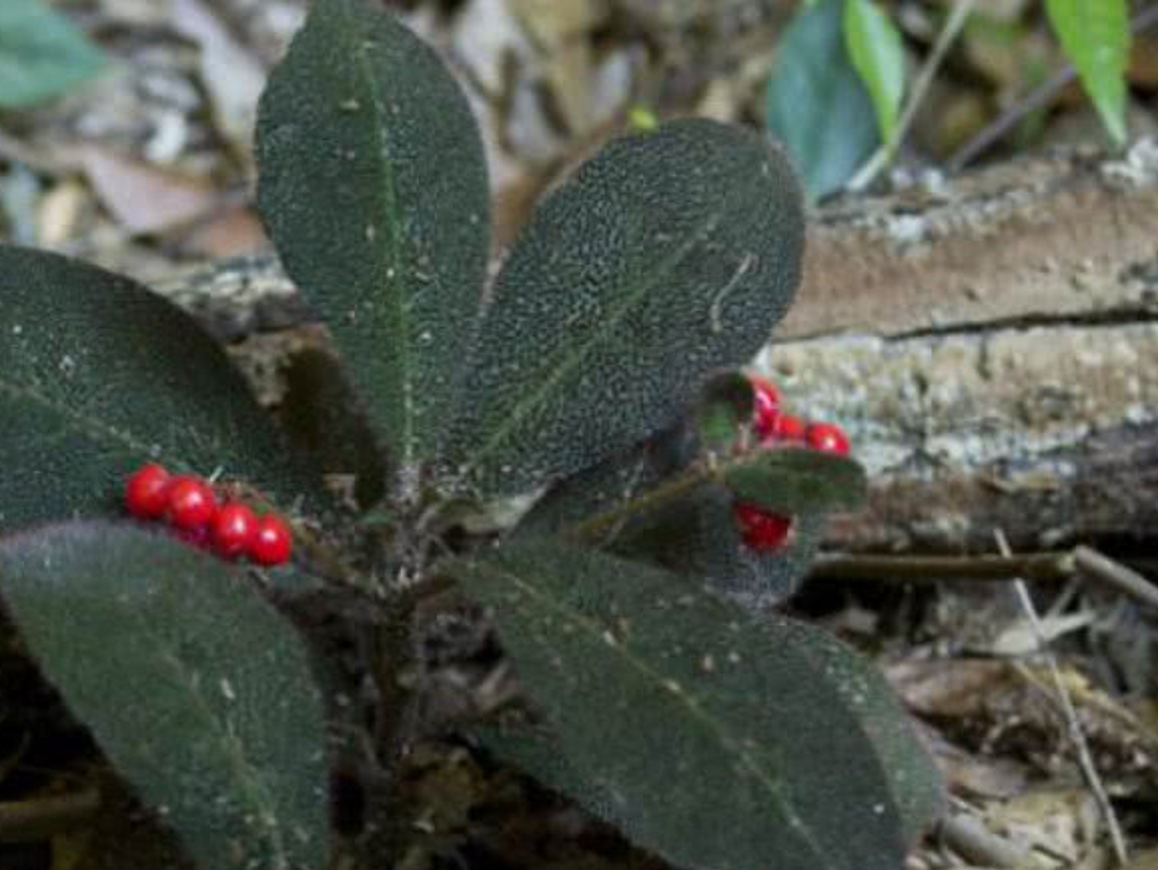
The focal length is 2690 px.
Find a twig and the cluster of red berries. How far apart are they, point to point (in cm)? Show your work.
Twig: at (1070, 716), depth ≈ 48.5 cm
Cluster of red berries: at (780, 436), depth ≈ 42.2 cm
Gap in the image plane ≈ 7.6 cm
Depth gap = 48.5 − 42.2 = 6.3 cm
Distance = √(gap in the image plane² + depth gap²) = √(7.6² + 6.3²) = 9.9 cm
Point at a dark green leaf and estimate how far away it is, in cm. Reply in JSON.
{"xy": [15, 379], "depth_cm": 40.8}
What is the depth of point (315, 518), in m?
0.424
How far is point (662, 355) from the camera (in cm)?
41.2
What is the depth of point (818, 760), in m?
0.361
